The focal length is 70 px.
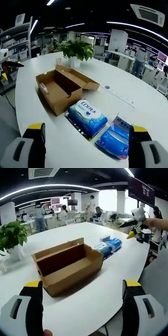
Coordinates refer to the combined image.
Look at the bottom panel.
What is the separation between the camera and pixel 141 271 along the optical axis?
34.2cm

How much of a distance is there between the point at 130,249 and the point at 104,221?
7.010ft

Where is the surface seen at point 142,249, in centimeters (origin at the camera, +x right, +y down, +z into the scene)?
(56.8, -1.9, 54.6)

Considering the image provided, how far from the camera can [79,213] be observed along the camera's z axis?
12.172 feet

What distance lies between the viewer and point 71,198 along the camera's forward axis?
5299mm

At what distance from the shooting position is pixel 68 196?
5.33m

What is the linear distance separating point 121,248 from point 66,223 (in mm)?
2369

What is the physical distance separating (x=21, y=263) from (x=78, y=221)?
406.9 cm

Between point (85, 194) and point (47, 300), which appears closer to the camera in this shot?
point (47, 300)

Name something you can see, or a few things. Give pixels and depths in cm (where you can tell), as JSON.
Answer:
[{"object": "brown cardboard shoe box", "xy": [68, 264], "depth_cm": 41.4}, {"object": "white table", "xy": [92, 297], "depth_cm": 25.5}, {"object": "potted plant", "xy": [12, 238]}, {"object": "grey chair", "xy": [162, 280]}]

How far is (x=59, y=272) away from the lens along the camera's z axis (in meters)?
0.36

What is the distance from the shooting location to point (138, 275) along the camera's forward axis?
32.1 cm

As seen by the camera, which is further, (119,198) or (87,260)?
(119,198)

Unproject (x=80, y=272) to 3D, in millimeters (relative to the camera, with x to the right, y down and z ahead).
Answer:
(-14, 77, 276)

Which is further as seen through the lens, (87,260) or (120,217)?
(120,217)

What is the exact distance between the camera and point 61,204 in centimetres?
292.3

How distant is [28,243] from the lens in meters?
0.65

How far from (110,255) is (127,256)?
5.26 inches
